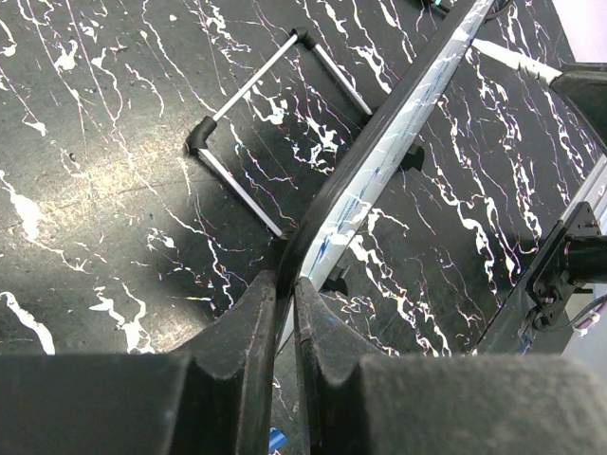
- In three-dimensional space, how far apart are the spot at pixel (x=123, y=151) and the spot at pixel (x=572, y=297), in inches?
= 23.1
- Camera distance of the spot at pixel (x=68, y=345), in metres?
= 0.239
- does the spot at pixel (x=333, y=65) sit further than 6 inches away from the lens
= yes
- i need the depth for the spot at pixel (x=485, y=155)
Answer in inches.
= 19.1
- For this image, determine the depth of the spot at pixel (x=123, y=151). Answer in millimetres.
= 266
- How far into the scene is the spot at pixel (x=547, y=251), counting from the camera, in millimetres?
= 546
